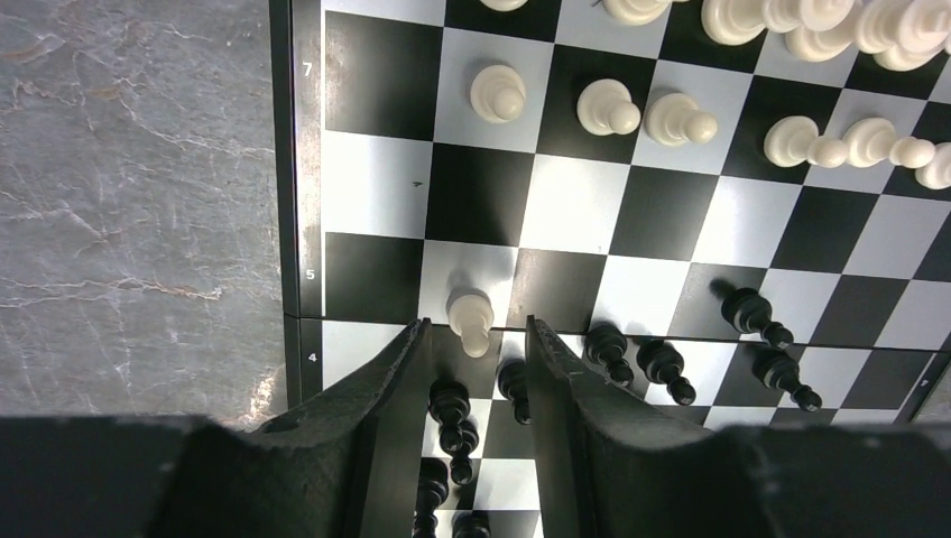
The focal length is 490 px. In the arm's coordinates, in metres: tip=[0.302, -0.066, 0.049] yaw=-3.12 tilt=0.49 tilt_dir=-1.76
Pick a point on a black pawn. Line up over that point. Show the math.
Black pawn: pixel (658, 358)
Spot straight below the gripper: (471, 303)
Gap right in the image ≈ 0.071 m
Gap up in the image ≈ -0.027 m
Image right, in the arm's axes = (cos(yaw), sin(yaw)) = (cos(-3.12), sin(-3.12)) = (-1.000, -0.022)
Image up, in the arm's axes = (-sin(yaw), cos(yaw)) = (0.022, -1.000)
Move = gap right × image right + gap up × image up = 0.071 × (-1.000, -0.022) + (-0.027) × (0.022, -1.000) = (-0.072, 0.025) m
Goal = tip + move = (0.302, -0.066) + (-0.072, 0.025) = (0.230, -0.041) m
Length of the move = √((-0.072)² + 0.025²) = 0.076 m
Lined up before the move (within 0.02 m)? 0.076 ≥ 0.02, so no
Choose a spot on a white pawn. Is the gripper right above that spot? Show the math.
White pawn: pixel (609, 114)
Spot straight below the gripper: (471, 303)
Gap right in the image ≈ 0.036 m
Gap up in the image ≈ 0.063 m
Image right, in the arm's axes = (cos(yaw), sin(yaw)) = (cos(-3.12), sin(-3.12)) = (-1.000, -0.022)
Image up, in the arm's axes = (-sin(yaw), cos(yaw)) = (0.022, -1.000)
Move = gap right × image right + gap up × image up = 0.036 × (-1.000, -0.022) + 0.063 × (0.022, -1.000) = (-0.035, -0.064) m
Goal = tip + move = (0.302, -0.066) + (-0.035, -0.064) = (0.267, -0.130) m
Length of the move = √((-0.035)² + (-0.064)²) = 0.073 m
Lined up (within 0.02 m)? 0.073 ≥ 0.02, so no
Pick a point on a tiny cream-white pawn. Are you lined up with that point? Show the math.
Tiny cream-white pawn: pixel (794, 146)
Spot straight below the gripper: (471, 303)
Gap right in the image ≈ 0.100 m
Gap up in the image ≈ 0.053 m
Image right, in the arm's axes = (cos(yaw), sin(yaw)) = (cos(-3.12), sin(-3.12)) = (-1.000, -0.022)
Image up, in the arm's axes = (-sin(yaw), cos(yaw)) = (0.022, -1.000)
Move = gap right × image right + gap up × image up = 0.100 × (-1.000, -0.022) + 0.053 × (0.022, -1.000) = (-0.099, -0.055) m
Goal = tip + move = (0.302, -0.066) + (-0.099, -0.055) = (0.203, -0.121) m
Length of the move = √((-0.099)² + (-0.055)²) = 0.113 m
Lined up (within 0.02 m)? 0.113 ≥ 0.02, so no
